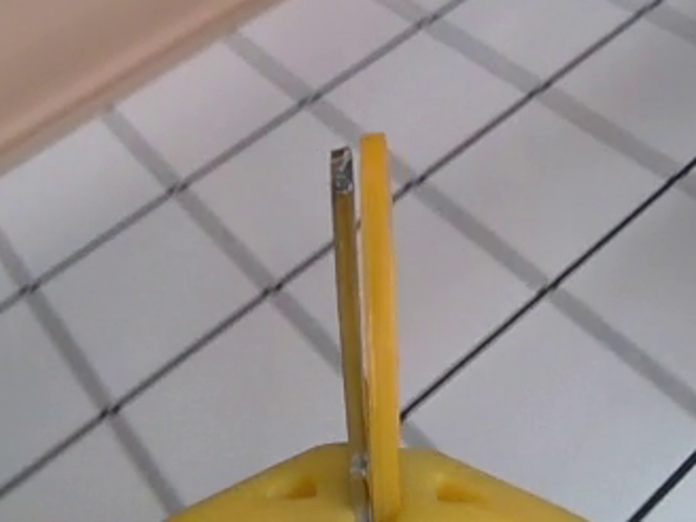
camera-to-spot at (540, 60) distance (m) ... 0.51
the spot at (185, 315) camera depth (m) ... 0.45
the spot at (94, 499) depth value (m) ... 0.39
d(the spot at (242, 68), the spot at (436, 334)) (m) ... 0.24
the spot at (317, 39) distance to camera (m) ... 0.56
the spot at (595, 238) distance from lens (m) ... 0.43
